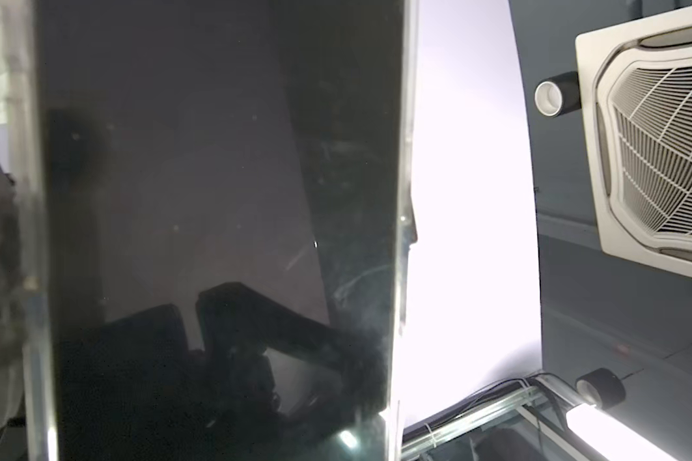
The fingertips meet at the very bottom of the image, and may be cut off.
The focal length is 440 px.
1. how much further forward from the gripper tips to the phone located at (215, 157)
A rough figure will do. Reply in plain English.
Along the gripper's pointing direction, the phone located at (215, 157) lies ahead of the fingertips by 1cm.
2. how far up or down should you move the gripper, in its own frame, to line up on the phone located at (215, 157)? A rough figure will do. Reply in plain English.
In the end effector's frame, the vertical correction needed to align with the phone located at (215, 157) is 6cm up.
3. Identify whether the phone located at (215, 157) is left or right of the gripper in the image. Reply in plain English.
To line up with the phone located at (215, 157), the gripper must shift left.
